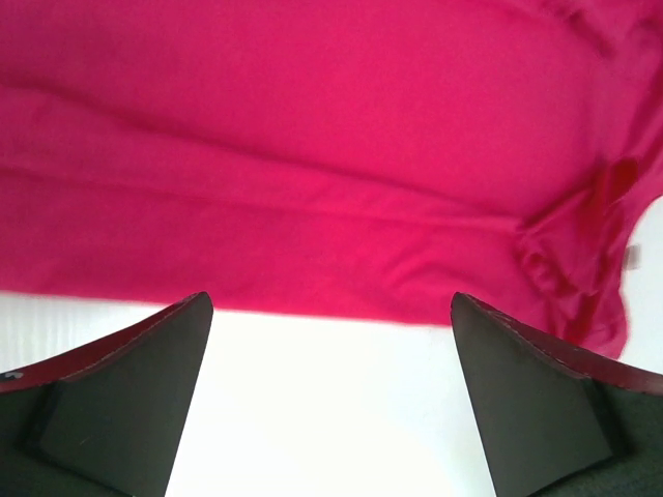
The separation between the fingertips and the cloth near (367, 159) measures 0.172 metres.
